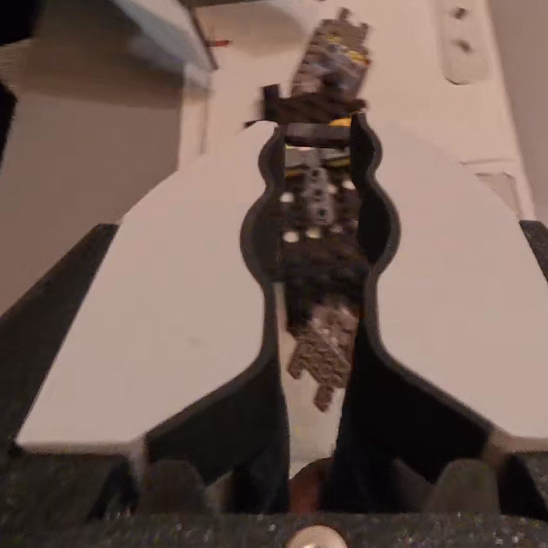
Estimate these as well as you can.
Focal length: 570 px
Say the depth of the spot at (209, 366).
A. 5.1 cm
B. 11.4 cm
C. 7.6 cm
C
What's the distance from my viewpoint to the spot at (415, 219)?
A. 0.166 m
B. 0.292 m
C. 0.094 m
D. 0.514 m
C
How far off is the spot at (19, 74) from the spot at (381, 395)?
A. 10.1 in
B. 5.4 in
A
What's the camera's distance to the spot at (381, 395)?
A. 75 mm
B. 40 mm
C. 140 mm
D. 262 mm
A
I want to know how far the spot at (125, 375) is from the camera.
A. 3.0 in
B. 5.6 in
A
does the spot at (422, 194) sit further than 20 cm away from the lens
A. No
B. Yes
A
